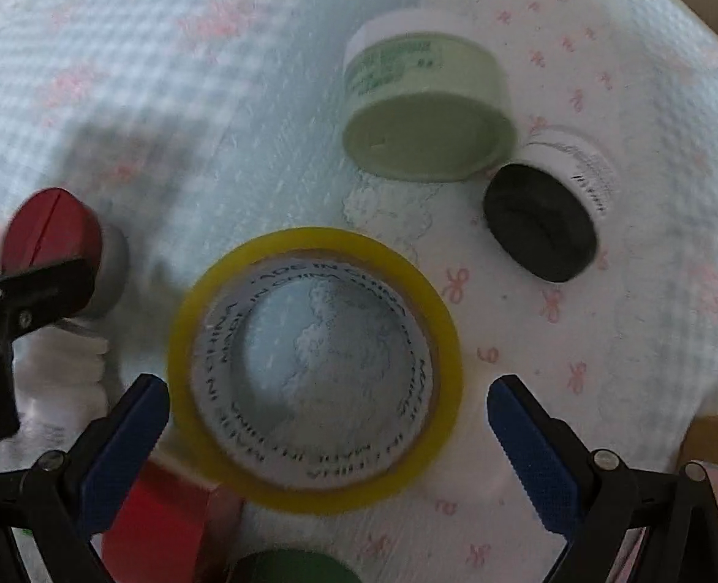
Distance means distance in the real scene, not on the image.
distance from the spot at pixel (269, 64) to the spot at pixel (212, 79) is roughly 0.028 metres
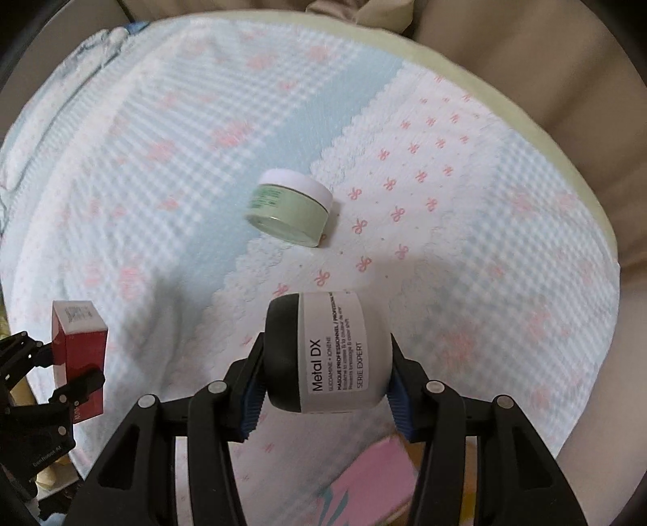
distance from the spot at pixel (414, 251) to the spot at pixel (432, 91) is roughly 0.253 metres
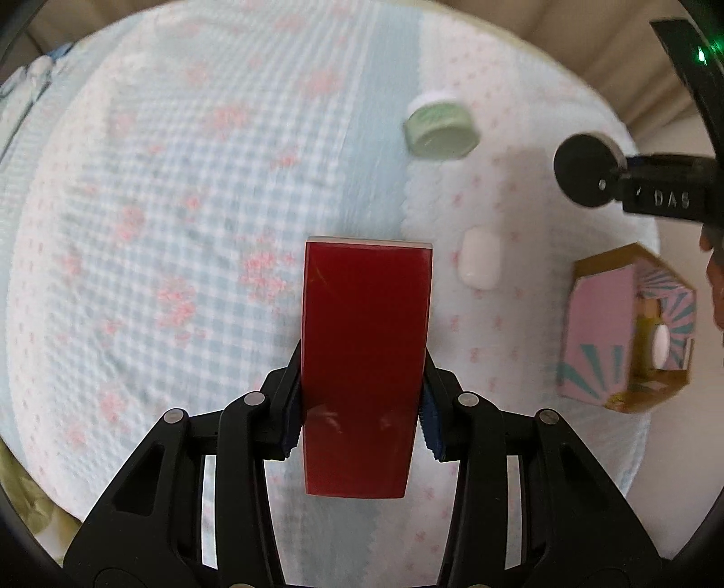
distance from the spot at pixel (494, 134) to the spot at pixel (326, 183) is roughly 0.245 metres
